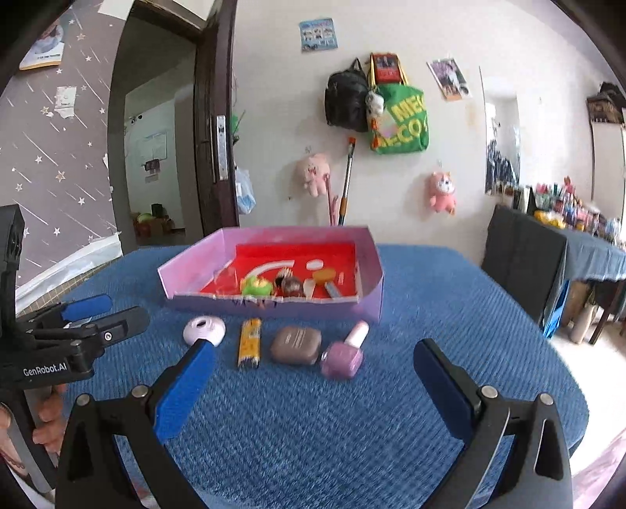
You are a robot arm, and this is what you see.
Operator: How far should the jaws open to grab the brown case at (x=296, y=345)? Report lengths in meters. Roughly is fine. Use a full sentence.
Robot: Measured across, the brown case at (x=296, y=345) comes to 0.05 meters.
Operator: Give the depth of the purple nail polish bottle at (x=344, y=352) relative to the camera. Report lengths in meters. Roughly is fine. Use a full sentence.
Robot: Seen from the camera, the purple nail polish bottle at (x=344, y=352) lies at a depth of 0.22 meters.
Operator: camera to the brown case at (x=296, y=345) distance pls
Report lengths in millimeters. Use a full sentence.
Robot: The brown case at (x=296, y=345) has a depth from the camera of 233 millimeters.
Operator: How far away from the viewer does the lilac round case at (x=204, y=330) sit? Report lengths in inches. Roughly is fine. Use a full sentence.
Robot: In camera coordinates, the lilac round case at (x=204, y=330) has a depth of 10 inches.
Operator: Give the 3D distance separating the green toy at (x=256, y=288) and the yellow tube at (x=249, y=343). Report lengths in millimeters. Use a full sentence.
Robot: The 3D distance between the green toy at (x=256, y=288) and the yellow tube at (x=249, y=343) comes to 89 millimeters.
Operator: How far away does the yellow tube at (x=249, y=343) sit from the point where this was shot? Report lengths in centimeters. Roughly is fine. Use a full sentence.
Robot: The range from the camera to the yellow tube at (x=249, y=343) is 25 centimeters.
